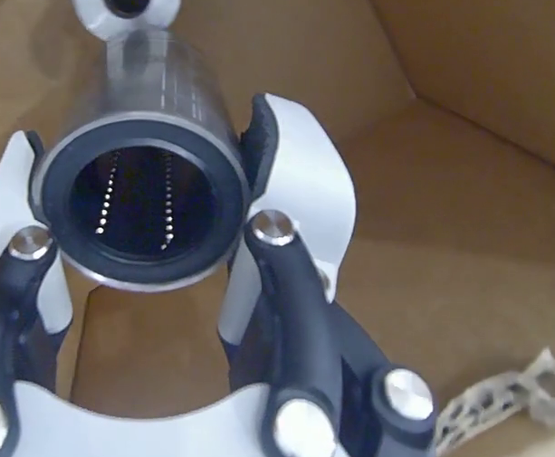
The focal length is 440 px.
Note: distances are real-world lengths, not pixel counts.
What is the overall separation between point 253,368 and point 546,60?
0.118 metres

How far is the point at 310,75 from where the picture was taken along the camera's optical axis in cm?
21.6

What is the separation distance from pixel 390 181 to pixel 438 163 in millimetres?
21

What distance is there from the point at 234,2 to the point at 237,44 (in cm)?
2.0

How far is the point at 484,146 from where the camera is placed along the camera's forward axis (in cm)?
19.4

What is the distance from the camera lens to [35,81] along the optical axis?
7.11 inches

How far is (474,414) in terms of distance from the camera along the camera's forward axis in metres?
0.132

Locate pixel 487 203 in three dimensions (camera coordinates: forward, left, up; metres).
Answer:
(0.175, -0.074, 0.010)

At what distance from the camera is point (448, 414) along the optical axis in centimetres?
13.2

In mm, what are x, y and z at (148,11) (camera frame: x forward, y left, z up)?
(137, 44, 76)

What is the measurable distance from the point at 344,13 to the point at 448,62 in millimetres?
53

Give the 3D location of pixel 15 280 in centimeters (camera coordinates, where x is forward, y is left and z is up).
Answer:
(7.5, 4.9, -1.1)

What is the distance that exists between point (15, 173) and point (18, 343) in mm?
42

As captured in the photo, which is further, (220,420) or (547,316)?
(547,316)

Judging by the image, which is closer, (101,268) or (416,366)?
(101,268)

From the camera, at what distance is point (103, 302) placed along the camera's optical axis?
9.74 inches

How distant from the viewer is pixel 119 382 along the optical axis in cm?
20.2

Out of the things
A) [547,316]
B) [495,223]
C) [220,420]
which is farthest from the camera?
[495,223]

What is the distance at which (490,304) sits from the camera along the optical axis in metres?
0.151

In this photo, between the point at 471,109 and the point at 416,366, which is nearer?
the point at 416,366

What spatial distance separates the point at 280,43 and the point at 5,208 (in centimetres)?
15.7

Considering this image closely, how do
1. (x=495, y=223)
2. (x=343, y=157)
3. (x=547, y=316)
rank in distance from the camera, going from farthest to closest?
(x=343, y=157)
(x=495, y=223)
(x=547, y=316)

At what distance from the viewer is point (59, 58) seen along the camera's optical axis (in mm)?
178
